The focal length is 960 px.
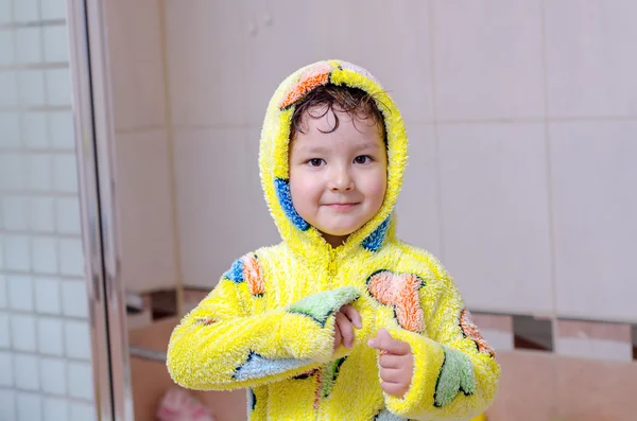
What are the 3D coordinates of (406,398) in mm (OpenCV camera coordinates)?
(79, 169, 869)

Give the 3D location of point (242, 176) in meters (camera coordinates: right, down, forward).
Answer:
(-0.17, -0.07, 2.11)

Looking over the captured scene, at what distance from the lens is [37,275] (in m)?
1.60

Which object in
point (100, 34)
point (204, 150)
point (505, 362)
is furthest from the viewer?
point (204, 150)

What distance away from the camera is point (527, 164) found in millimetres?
1698

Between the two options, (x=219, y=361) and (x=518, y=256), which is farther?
(x=518, y=256)

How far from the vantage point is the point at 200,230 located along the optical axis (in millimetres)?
2193

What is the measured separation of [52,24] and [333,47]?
1.95ft

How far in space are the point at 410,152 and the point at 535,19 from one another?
13.2 inches

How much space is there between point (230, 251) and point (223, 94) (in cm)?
35

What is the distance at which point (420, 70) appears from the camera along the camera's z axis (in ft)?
5.88

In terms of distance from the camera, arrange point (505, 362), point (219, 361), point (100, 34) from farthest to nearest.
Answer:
point (505, 362) → point (100, 34) → point (219, 361)

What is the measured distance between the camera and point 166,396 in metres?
2.16

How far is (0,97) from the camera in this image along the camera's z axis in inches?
62.4

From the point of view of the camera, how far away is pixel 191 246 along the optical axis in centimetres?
221

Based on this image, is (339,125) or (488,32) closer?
(339,125)

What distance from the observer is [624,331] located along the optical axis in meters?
1.65

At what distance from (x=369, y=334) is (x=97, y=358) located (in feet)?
2.59

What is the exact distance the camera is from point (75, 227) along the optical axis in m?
1.56

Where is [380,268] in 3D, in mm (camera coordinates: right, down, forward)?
(63, 59, 976)

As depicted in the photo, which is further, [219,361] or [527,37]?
[527,37]

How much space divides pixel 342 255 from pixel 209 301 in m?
0.14

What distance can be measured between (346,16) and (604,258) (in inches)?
26.6
